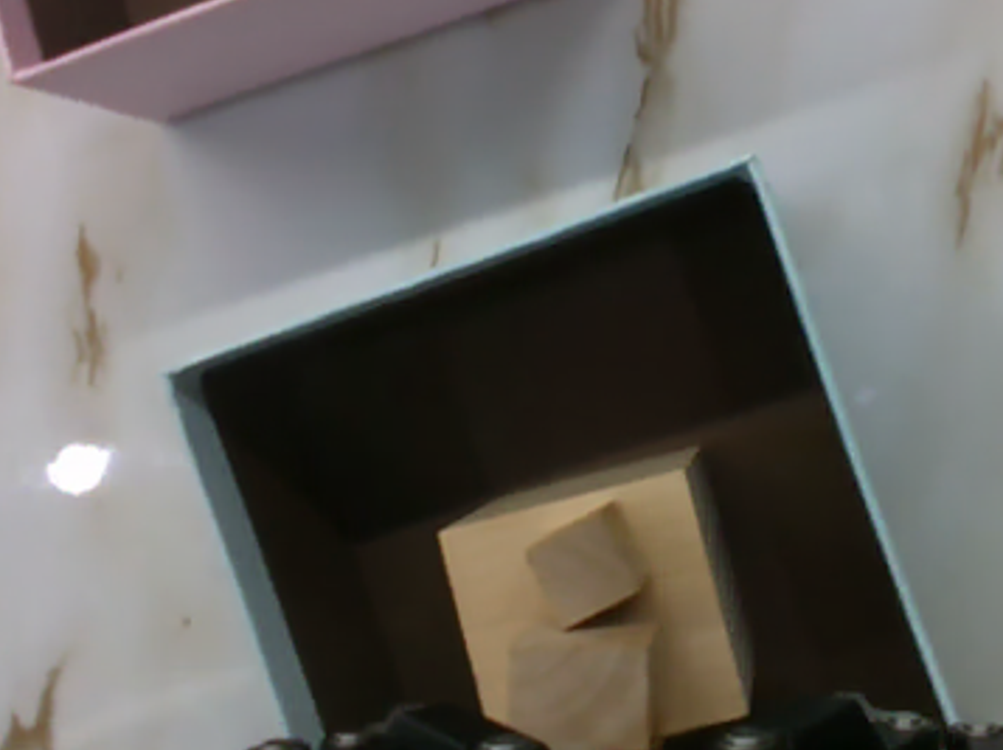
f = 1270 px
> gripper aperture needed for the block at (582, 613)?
approx. 2.3 cm
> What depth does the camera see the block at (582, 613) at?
approx. 27.5 cm
